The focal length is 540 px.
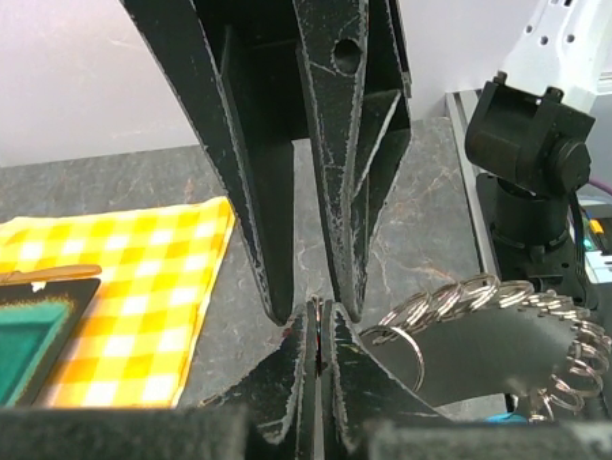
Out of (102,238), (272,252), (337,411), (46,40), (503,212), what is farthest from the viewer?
(46,40)

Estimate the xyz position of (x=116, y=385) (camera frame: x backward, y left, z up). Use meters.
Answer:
(-0.444, 0.158, -0.130)

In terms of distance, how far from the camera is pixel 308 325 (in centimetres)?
12.7

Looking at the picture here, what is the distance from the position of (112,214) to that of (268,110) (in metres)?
0.511

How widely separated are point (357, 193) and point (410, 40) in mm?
590

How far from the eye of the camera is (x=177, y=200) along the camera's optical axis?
65.6 centimetres

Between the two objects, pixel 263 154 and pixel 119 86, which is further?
pixel 119 86

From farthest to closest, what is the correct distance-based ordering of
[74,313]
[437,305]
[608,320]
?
[74,313]
[608,320]
[437,305]

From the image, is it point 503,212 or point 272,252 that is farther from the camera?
point 503,212

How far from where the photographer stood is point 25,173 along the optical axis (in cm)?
78.8

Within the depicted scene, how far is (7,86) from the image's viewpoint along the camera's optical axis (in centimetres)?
78.8

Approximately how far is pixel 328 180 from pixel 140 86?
68.3cm

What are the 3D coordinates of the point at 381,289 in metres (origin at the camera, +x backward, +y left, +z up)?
(-0.480, -0.069, -0.054)

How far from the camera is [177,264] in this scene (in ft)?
1.806

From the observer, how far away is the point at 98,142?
832mm

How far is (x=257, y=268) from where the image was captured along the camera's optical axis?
169mm

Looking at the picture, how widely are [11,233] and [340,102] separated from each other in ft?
2.052

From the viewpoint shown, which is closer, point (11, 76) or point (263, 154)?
point (263, 154)

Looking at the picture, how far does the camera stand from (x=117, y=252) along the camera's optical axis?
0.588m

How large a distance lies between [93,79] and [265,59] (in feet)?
2.208

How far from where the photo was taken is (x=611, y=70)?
687 millimetres

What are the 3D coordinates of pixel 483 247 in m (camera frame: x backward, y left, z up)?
(-0.491, -0.166, -0.016)

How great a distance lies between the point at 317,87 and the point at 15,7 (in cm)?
72.7
